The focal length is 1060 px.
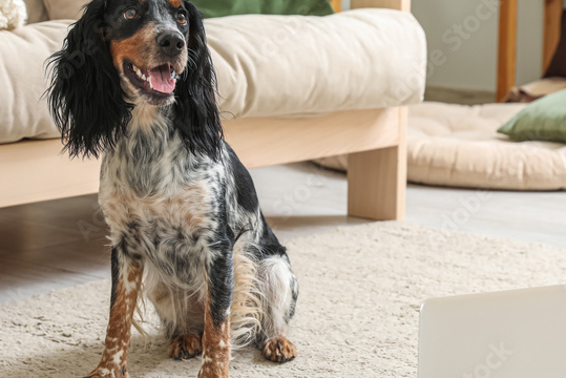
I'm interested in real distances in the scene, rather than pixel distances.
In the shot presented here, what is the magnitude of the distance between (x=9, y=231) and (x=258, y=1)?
0.89m

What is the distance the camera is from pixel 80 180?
7.42ft

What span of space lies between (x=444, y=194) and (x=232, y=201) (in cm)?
167

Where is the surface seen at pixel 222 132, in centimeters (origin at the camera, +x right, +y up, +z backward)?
(-10, 9, -172)

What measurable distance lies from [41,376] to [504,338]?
847 mm

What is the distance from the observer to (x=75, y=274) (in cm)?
243

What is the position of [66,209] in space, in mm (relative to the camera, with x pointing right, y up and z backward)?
(-623, -60, -3138)

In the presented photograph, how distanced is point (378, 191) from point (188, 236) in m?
1.35

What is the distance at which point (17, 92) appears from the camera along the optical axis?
206 centimetres

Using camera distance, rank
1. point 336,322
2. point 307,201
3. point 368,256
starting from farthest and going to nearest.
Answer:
point 307,201 > point 368,256 > point 336,322

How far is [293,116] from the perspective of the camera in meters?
2.61

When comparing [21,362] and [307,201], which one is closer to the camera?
[21,362]

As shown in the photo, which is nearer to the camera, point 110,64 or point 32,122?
point 110,64

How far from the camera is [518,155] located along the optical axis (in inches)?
129

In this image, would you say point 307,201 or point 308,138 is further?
point 307,201

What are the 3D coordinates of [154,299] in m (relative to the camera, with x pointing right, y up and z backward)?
(-0.22, -0.19, -1.86)

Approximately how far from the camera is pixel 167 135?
5.34 feet

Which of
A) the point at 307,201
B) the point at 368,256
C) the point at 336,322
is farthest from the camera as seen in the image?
the point at 307,201

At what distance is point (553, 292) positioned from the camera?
125 centimetres

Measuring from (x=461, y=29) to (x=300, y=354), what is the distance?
3610 millimetres

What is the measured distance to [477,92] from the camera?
203 inches

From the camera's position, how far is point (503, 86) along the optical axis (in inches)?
185

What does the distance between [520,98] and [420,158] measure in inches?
47.7
